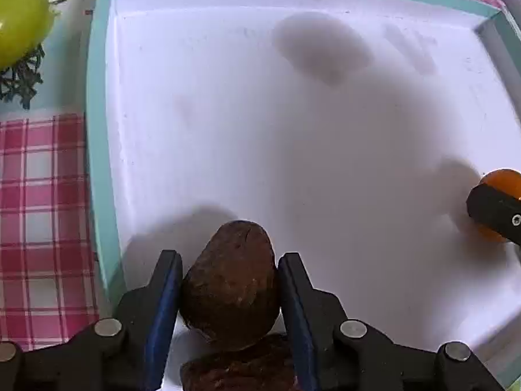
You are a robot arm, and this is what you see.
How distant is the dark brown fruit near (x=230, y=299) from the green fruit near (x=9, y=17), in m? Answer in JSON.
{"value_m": 0.140}
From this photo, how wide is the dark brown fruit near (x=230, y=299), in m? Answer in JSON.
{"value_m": 0.030}
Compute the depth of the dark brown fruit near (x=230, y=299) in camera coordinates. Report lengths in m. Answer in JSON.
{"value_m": 0.096}
